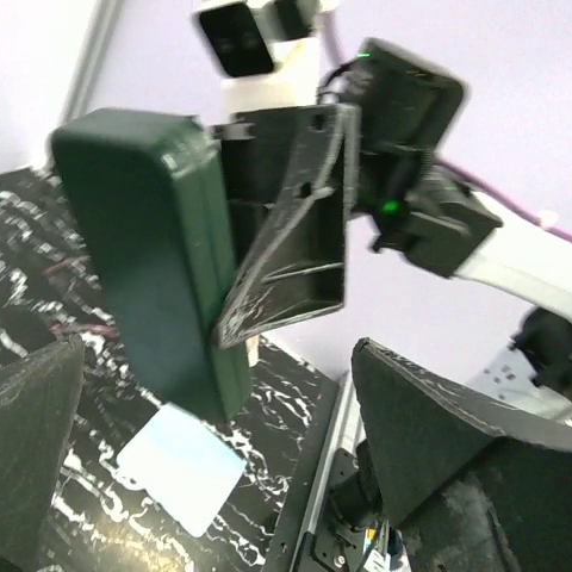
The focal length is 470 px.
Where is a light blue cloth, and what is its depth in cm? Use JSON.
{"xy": [187, 470], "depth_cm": 59.4}
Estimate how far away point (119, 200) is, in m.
0.18
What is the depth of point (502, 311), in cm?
78.3
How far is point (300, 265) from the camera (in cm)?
22.9
